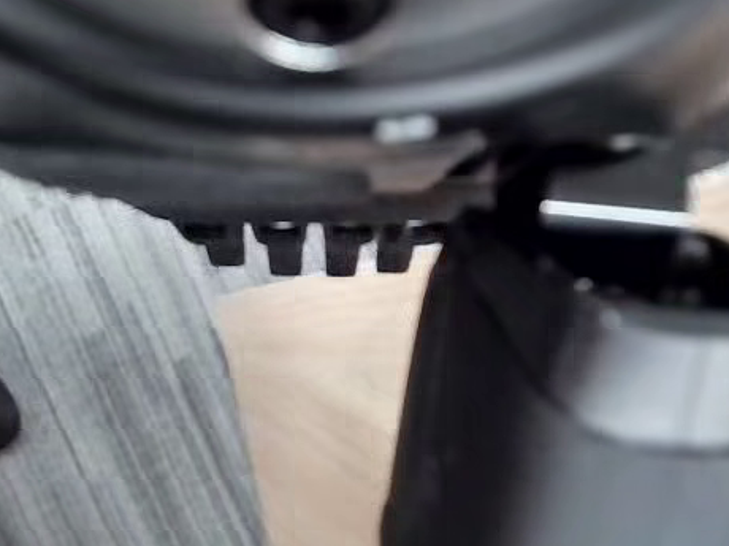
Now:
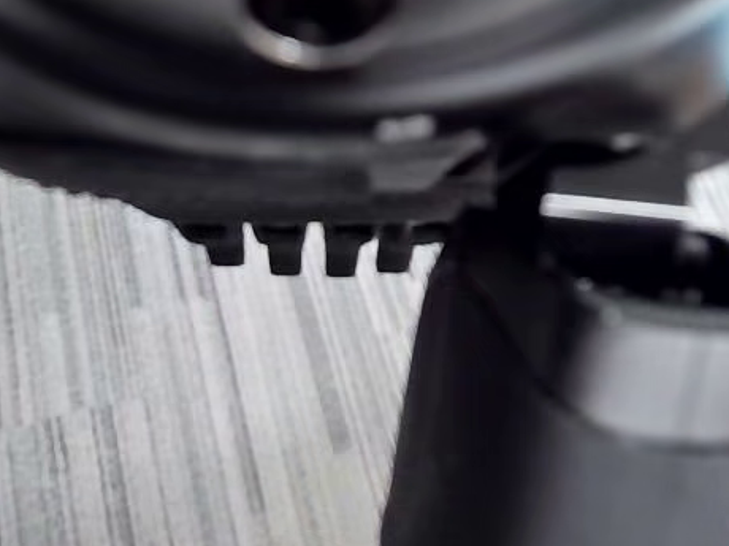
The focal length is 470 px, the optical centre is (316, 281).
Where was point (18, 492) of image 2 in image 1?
[6, 272]
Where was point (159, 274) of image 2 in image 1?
hidden
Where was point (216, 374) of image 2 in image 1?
hidden
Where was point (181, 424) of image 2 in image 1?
[130, 213]
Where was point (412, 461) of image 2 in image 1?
on the gripper
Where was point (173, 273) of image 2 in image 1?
hidden
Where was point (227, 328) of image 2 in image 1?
hidden
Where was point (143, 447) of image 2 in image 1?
[100, 232]
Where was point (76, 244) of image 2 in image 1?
out of view
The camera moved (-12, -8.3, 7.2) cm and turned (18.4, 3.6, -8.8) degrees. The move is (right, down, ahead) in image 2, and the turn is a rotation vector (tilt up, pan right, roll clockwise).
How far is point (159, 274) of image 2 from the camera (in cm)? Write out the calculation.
Same point in image 1: hidden, so can't triangulate
Depth by eye ≈ 51.6 cm
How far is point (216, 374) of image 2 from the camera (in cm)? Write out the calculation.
Same point in image 1: hidden, so can't triangulate
Depth by eye ≈ 51.6 cm
